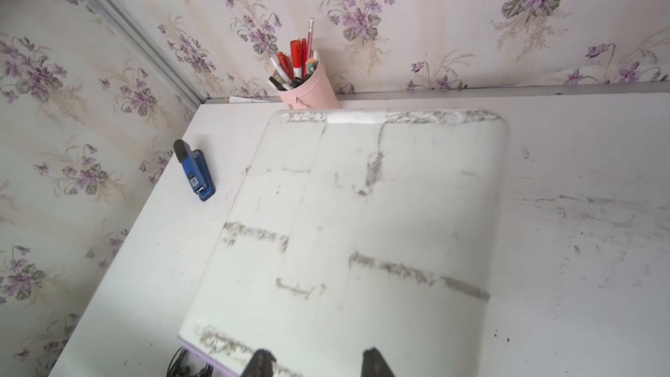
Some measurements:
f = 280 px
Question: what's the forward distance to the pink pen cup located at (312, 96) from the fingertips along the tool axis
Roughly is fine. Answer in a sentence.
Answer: The forward distance from the fingertips along the gripper's pointing direction to the pink pen cup located at (312, 96) is 17 in.

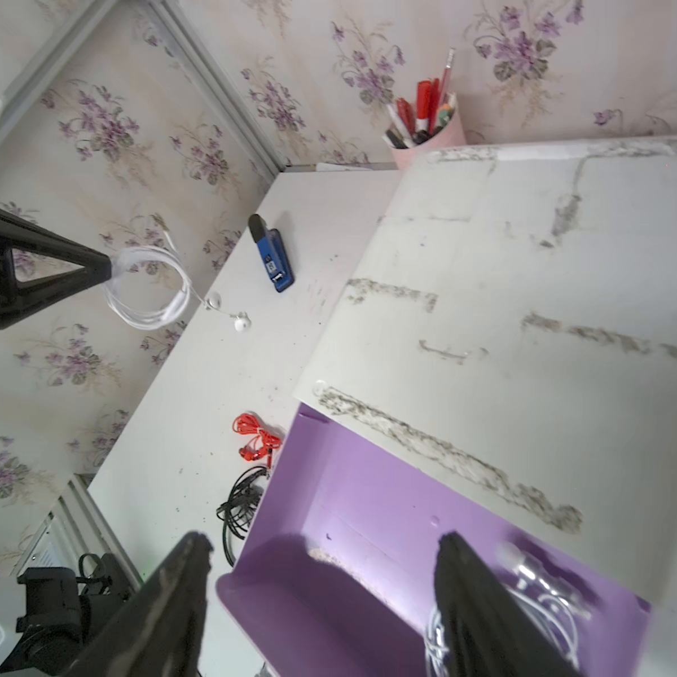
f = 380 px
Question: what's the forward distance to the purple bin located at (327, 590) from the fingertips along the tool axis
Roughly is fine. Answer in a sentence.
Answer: The forward distance from the fingertips along the gripper's pointing direction to the purple bin located at (327, 590) is 4 in.

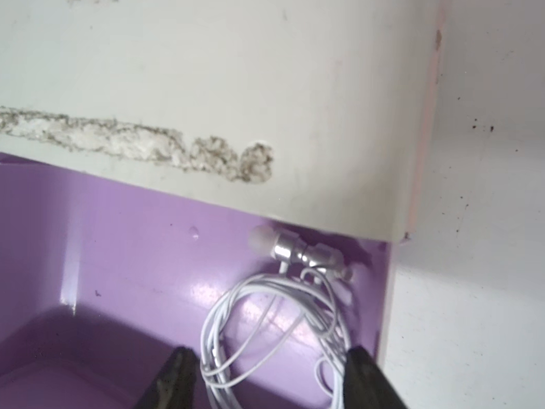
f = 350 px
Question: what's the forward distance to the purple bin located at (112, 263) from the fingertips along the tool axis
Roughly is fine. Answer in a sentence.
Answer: The forward distance from the fingertips along the gripper's pointing direction to the purple bin located at (112, 263) is 4 in.

